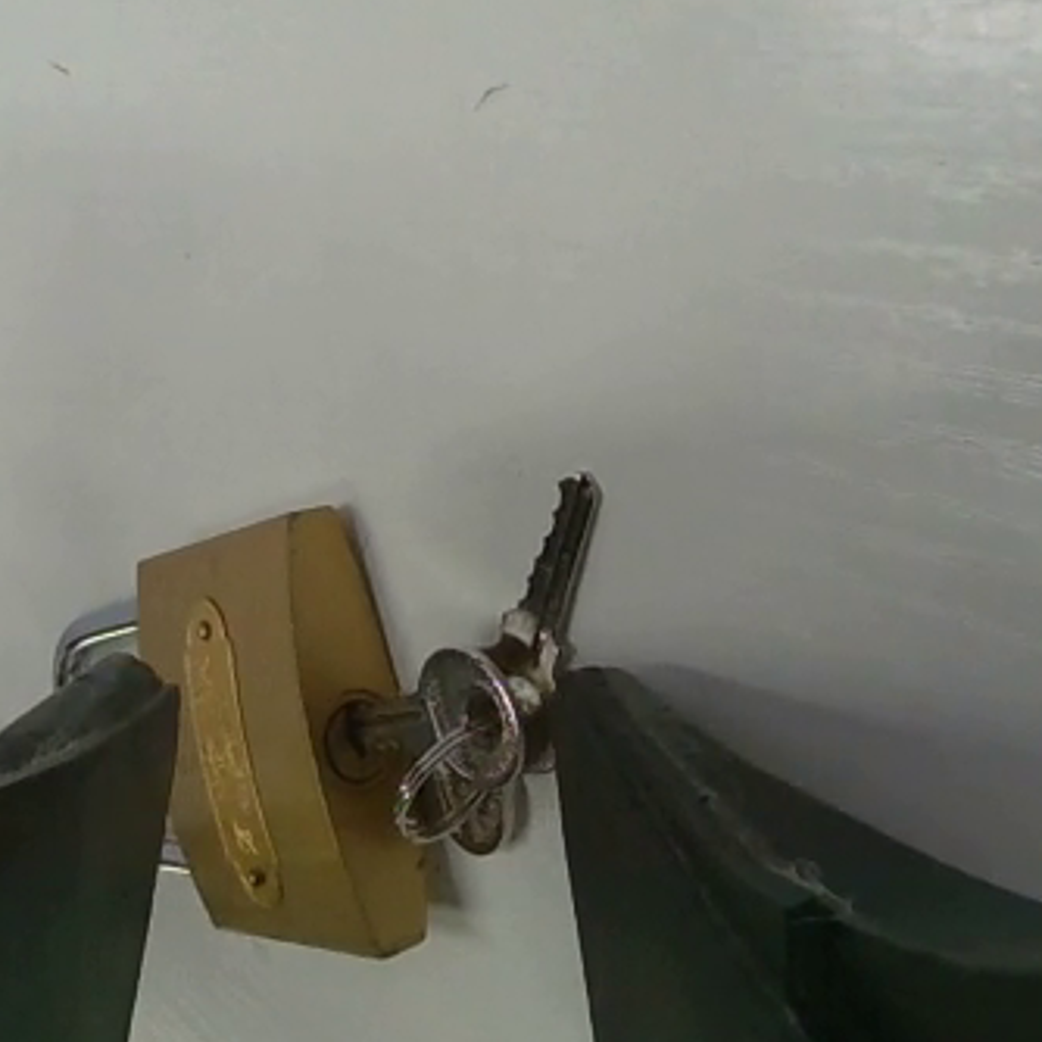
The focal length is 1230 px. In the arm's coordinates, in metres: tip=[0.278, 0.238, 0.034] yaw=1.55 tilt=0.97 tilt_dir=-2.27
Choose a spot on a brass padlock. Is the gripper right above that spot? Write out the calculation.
Brass padlock: pixel (260, 622)
Spot straight below the gripper: (476, 637)
Error right in the picture ≈ -0.035 m
Error up in the picture ≈ -0.007 m
Picture right, in the arm's axes = (cos(yaw), sin(yaw)) = (cos(1.55), sin(1.55)) = (0.021, 1.000)
Picture up, in the arm's axes = (-sin(yaw), cos(yaw)) = (-1.000, 0.021)
Move = error right × picture right + error up × picture up = -0.035 × (0.021, 1.000) + (-0.007) × (-1.000, 0.021) = (0.006, -0.035) m
New position = tip + move = (0.278, 0.238) + (0.006, -0.035) = (0.284, 0.203) m
Length of the move = √(0.006² + (-0.035)²) = 0.036 m
Lined up (within 0.02 m)? 0.036 ≥ 0.02, so no
